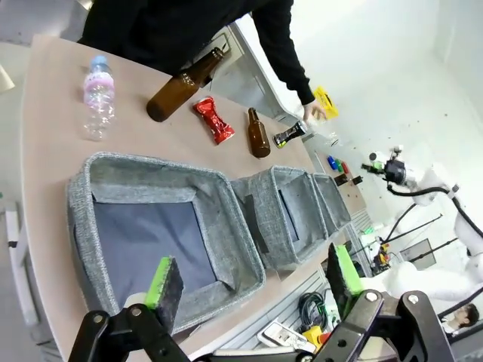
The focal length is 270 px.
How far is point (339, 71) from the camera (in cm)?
258.9
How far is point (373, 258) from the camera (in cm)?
202.2
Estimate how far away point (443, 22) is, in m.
1.892
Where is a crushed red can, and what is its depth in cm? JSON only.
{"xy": [222, 130], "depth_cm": 65.6}
